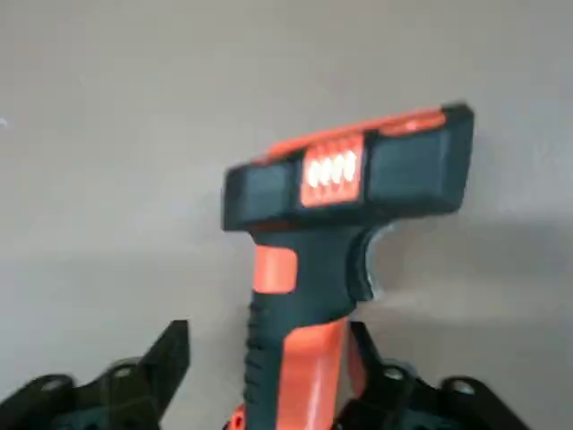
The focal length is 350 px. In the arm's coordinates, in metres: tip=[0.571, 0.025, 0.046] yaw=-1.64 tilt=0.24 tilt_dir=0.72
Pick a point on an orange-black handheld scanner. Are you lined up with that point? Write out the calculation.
Orange-black handheld scanner: pixel (345, 207)
Spot straight below the gripper: (269, 332)
Offset right in the picture ~ 0.035 m
Offset up in the picture ~ 0.053 m
Picture right, in the arm's axes = (cos(yaw), sin(yaw)) = (cos(-1.64), sin(-1.64)) = (-0.069, -0.998)
Picture up, in the arm's axes = (-sin(yaw), cos(yaw)) = (0.998, -0.069)
Move = offset right * picture right + offset up * picture up = 0.035 * (-0.069, -0.998) + 0.053 * (0.998, -0.069) = (0.050, -0.039) m
Target = tip + move = (0.571, 0.025) + (0.050, -0.039) = (0.621, -0.014) m
Length of the move = sqrt(0.050**2 + (-0.039)**2) = 0.063 m
Lined up (within 0.02 m)? 0.063 >= 0.02, so no
